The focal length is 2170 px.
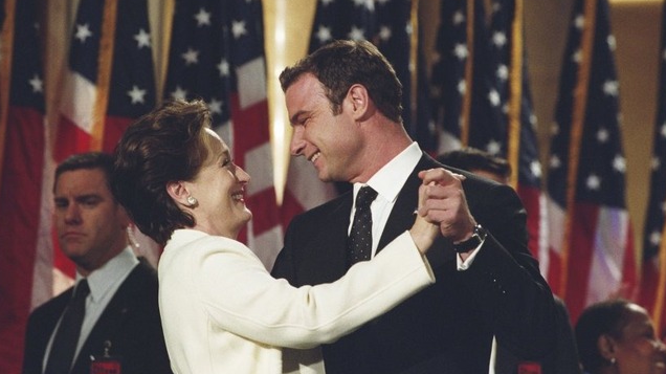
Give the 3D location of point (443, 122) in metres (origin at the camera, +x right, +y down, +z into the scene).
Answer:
(0.56, -0.33, 11.09)

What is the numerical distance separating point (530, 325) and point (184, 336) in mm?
730

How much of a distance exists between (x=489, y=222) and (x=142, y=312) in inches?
92.5

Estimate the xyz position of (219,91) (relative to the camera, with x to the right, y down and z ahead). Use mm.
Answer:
(-533, -447, 10193)

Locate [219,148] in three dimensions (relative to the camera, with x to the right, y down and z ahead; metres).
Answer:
(-0.27, -0.09, 5.07)

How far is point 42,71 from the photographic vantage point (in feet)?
32.4

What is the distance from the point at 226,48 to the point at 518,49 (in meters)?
2.01

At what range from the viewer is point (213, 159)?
16.4 ft

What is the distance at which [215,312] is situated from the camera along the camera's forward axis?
4408 millimetres

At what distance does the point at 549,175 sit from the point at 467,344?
7.21 metres

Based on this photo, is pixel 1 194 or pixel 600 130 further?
pixel 600 130

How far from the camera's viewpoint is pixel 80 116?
32.7ft

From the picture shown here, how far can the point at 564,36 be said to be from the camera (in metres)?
13.9

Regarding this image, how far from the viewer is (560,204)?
11.8 meters

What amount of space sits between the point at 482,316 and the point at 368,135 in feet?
2.00

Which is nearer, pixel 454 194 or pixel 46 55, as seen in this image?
pixel 454 194

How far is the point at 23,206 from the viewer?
952 centimetres

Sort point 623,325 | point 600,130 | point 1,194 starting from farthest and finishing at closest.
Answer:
point 600,130 → point 1,194 → point 623,325

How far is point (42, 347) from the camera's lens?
24.3ft

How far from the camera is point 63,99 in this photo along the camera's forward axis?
10.0 metres

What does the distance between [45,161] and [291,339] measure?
18.4ft

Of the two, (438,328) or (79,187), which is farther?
(79,187)

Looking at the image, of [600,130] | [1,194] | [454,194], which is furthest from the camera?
[600,130]
